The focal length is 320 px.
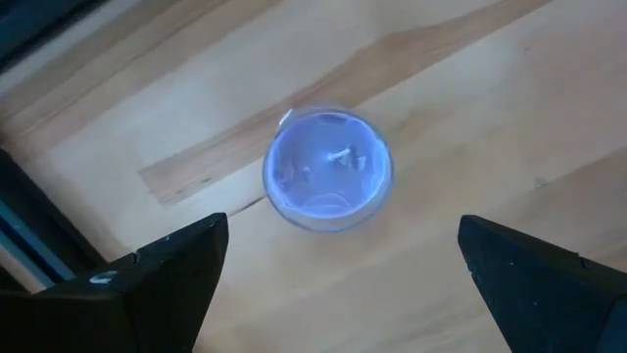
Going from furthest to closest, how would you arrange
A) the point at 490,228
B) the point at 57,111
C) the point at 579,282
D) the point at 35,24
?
the point at 57,111 → the point at 35,24 → the point at 490,228 → the point at 579,282

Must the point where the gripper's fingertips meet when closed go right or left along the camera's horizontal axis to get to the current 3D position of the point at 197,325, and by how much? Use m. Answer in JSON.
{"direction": "left", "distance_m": 0.042}

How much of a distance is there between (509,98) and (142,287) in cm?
17.4

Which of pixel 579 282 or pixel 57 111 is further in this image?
pixel 57 111

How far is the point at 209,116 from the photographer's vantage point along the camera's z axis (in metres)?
0.157

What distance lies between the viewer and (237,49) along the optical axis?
0.147 meters

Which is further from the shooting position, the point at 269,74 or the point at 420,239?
the point at 420,239

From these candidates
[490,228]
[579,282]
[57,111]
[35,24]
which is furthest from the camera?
[57,111]

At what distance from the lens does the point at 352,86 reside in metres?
0.154

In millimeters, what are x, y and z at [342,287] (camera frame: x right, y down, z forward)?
(17, 66, 193)

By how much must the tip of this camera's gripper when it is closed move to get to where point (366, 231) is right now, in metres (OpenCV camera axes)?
(0.019, 0.011, 0.072)

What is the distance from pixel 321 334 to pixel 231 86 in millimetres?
161

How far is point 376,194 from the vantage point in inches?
5.37

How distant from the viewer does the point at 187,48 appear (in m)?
0.146

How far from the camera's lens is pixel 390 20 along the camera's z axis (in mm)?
145

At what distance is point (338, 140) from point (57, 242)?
159 mm

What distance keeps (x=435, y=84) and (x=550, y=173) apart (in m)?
0.083

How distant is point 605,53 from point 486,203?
90 mm

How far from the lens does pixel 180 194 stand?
171mm

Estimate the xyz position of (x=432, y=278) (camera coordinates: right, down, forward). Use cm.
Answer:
(7.1, 6.1, 19.3)

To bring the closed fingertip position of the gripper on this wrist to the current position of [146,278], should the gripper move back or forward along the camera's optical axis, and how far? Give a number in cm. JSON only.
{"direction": "back", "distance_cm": 4.4}

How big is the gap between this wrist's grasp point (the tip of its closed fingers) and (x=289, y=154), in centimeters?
4.3

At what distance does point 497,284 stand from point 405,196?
0.090 metres

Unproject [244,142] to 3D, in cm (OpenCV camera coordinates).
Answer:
(-3.6, -1.9, 16.2)

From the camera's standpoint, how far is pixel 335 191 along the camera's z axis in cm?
13.8

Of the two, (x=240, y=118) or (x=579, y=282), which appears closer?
(x=579, y=282)

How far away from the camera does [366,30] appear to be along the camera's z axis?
0.479 ft
